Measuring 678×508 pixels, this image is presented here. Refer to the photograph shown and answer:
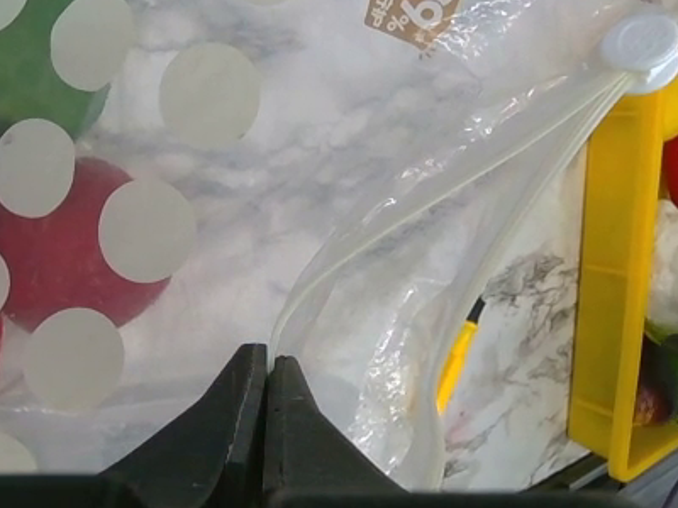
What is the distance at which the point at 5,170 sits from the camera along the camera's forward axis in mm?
140

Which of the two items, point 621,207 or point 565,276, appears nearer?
point 621,207

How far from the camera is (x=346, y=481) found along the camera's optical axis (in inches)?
3.07

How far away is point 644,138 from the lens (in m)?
0.504

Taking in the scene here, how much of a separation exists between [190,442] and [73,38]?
0.109m

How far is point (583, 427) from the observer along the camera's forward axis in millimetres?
599

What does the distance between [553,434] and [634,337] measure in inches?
4.95

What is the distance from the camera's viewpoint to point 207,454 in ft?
0.277

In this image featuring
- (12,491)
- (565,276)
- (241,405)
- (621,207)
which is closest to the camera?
(12,491)

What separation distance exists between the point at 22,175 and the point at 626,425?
542mm

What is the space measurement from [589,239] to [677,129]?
0.106 m

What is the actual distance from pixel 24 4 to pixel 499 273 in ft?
1.361

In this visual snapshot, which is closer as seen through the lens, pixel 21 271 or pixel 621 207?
pixel 21 271

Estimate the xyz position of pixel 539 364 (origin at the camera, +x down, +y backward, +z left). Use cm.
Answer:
(9.5, -57.1, -16.9)

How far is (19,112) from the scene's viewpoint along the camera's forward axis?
0.479ft

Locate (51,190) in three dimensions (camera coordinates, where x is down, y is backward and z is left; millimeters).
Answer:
(-14, -140, 62)

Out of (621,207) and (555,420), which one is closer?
(621,207)

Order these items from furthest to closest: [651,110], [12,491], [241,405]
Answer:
[651,110]
[241,405]
[12,491]

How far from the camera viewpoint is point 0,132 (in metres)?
0.144

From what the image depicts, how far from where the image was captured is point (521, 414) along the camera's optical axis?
56.8 centimetres

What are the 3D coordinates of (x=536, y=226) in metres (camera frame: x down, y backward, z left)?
(-0.021, -0.529, -0.152)

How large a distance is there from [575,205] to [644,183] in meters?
0.061

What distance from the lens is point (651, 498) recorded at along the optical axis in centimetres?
75.1
